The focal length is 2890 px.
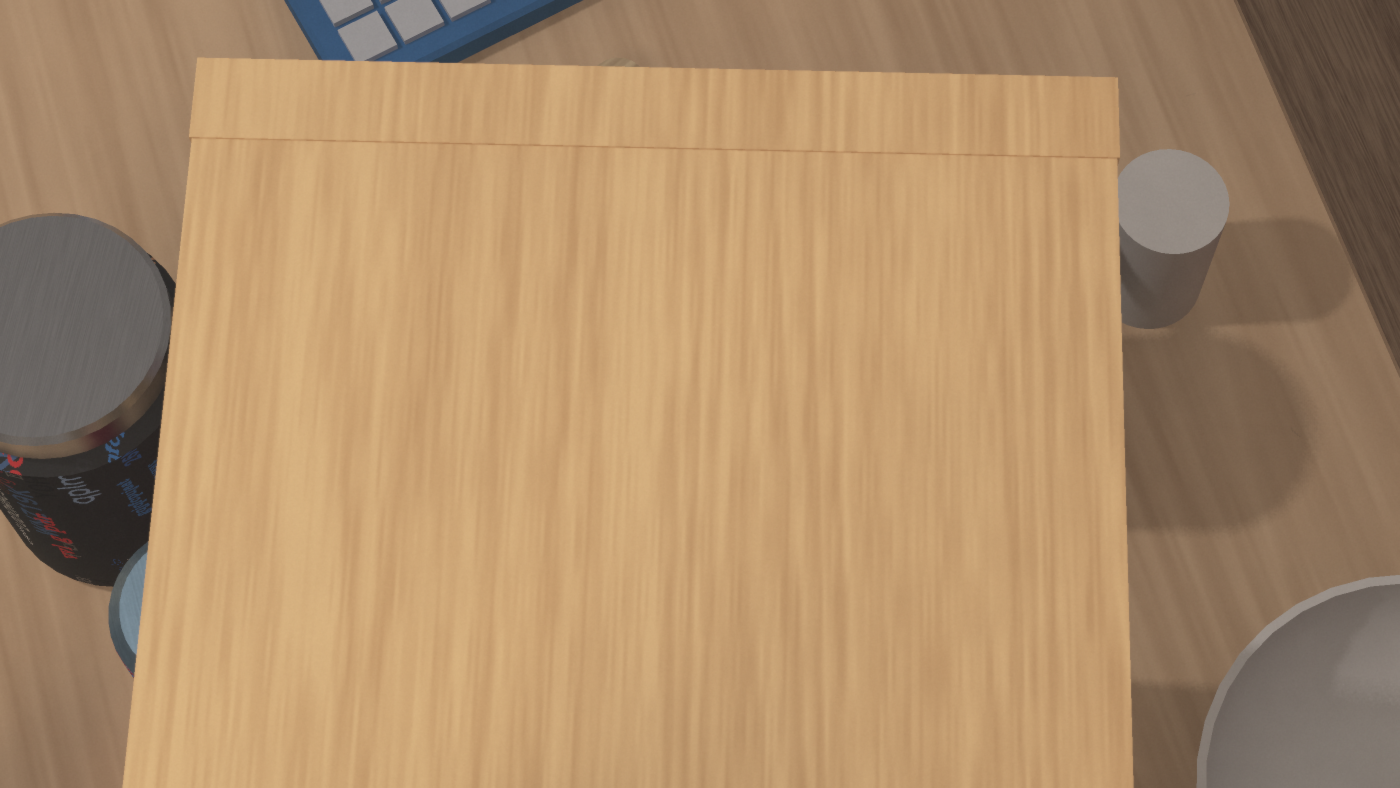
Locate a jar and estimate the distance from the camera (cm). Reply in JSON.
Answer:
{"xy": [80, 390], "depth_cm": 86.5}

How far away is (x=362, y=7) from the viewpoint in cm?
104.5

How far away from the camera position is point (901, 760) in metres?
0.527

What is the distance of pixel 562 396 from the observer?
0.554 m

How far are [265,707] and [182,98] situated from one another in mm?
556

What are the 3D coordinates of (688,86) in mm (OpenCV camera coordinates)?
(-2, -62, 578)

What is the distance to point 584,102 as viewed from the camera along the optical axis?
1.893 ft

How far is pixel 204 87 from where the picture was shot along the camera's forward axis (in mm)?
579

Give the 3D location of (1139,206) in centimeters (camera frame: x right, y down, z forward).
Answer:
(14.6, -6.2, 96.1)

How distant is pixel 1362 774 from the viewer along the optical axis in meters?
0.949

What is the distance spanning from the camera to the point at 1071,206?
22.36 inches

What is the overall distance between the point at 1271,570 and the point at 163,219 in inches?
16.09

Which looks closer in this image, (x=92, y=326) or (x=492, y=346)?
(x=492, y=346)

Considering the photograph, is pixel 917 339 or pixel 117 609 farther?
pixel 117 609

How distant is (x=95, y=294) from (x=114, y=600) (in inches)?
3.84

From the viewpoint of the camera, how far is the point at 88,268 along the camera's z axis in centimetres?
88.0

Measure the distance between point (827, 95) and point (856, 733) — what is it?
131 mm

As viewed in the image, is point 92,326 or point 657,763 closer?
point 657,763
